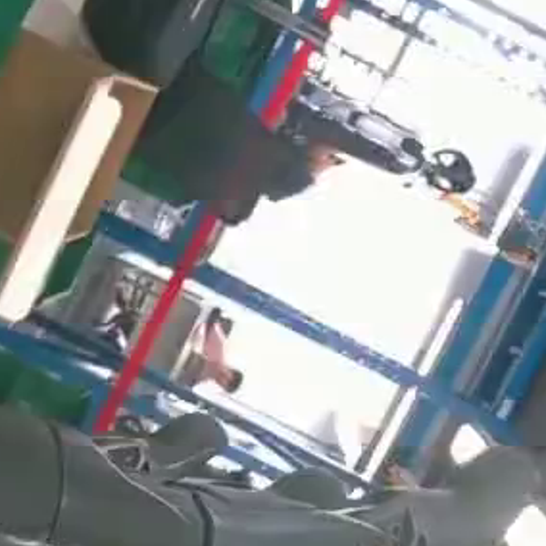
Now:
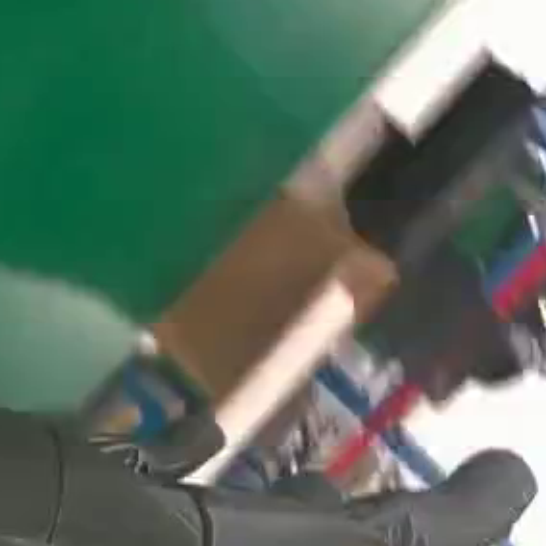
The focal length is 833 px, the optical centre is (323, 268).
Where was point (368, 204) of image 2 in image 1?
[107, 26]
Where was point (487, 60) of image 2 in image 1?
out of view
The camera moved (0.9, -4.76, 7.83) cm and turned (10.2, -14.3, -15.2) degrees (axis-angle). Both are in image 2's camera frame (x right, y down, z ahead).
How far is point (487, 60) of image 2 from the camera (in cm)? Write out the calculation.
In image 1: out of view, so can't triangulate
Depth ≈ 95.0 cm
